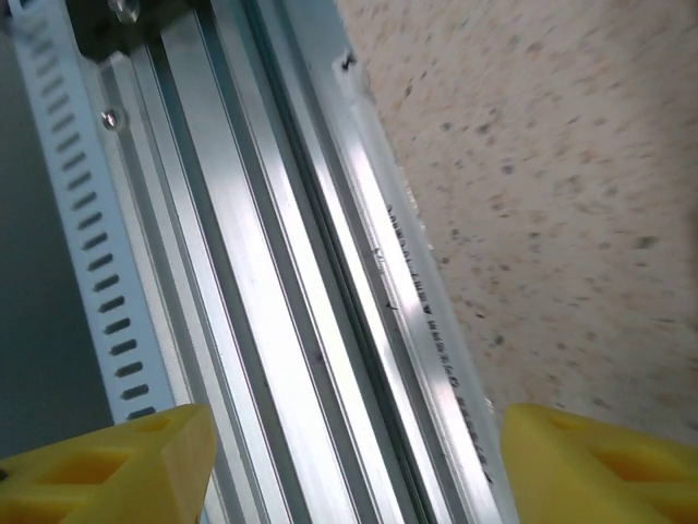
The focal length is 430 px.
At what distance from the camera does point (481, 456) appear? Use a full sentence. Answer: Measured from the camera, point (481, 456) is 5.8 inches away.
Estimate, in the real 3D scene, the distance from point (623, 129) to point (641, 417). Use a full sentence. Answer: The vector from point (623, 129) to point (641, 417) has a length of 3.5 inches.
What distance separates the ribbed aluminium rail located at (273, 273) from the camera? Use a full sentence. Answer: The distance from the camera to the ribbed aluminium rail located at (273, 273) comes out to 6.9 inches.
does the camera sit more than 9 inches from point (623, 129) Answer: no
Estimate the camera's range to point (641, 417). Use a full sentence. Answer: Point (641, 417) sits 5.1 inches from the camera.
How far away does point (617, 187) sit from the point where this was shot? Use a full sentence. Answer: Point (617, 187) appears at a camera distance of 5.2 inches.
